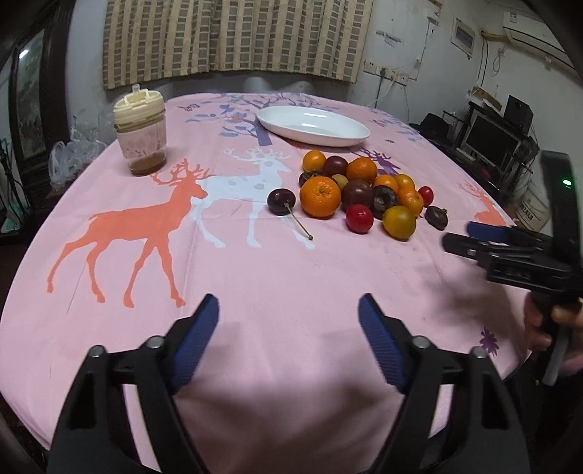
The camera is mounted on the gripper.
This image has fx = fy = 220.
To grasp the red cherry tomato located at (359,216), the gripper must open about 3 centimeters.
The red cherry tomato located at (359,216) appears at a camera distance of 22 centimeters.
